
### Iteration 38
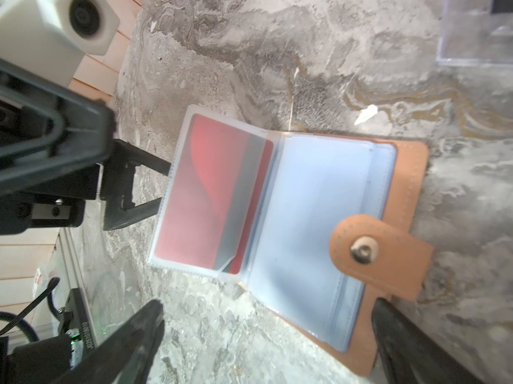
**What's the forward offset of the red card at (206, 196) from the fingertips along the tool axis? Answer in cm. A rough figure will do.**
5 cm.

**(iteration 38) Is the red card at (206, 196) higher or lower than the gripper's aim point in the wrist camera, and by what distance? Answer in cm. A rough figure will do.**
Up 3 cm.


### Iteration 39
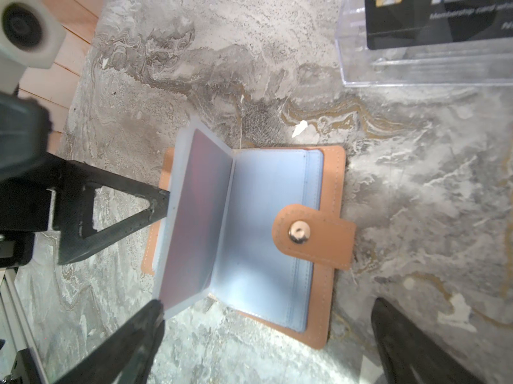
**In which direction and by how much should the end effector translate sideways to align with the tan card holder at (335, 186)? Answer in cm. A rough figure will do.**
Right 4 cm.


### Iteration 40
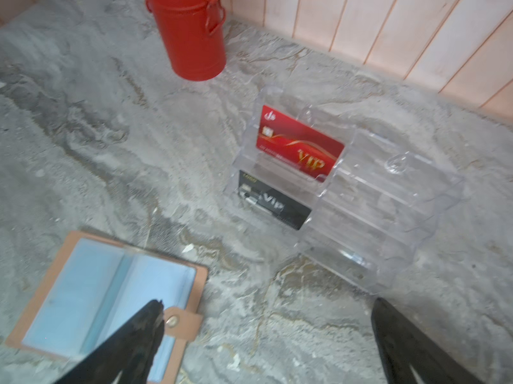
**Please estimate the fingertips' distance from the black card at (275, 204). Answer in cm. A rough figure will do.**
15 cm.


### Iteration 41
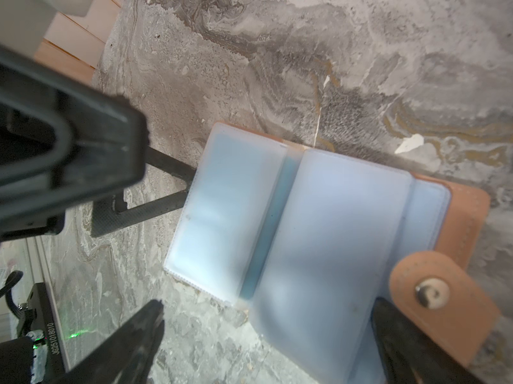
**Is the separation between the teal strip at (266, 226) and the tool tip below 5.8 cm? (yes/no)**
Yes.

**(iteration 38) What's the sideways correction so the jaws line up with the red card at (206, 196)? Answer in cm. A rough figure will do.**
Left 4 cm.

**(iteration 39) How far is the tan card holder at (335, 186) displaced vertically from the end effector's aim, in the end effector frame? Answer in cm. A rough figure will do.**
Up 4 cm.

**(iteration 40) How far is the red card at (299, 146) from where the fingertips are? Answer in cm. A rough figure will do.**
16 cm.

